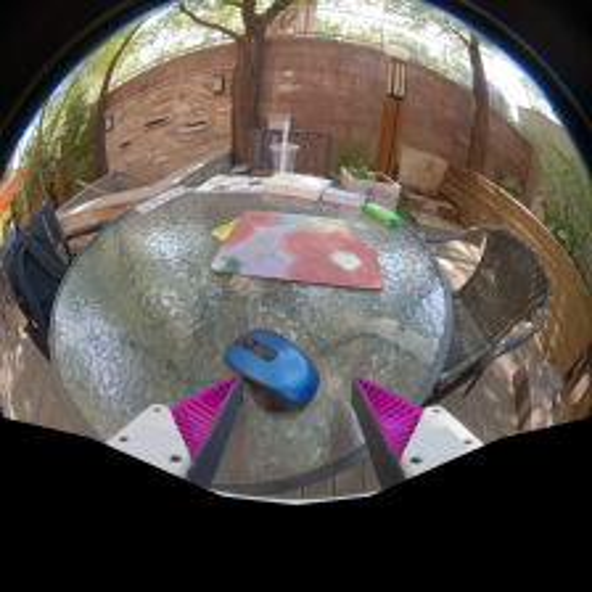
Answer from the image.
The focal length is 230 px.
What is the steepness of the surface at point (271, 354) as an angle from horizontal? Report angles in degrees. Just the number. 6
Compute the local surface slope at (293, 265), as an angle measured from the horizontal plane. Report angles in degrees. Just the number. 0
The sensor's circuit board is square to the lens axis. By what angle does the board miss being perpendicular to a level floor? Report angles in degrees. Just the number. 45
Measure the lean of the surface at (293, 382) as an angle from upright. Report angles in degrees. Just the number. 73
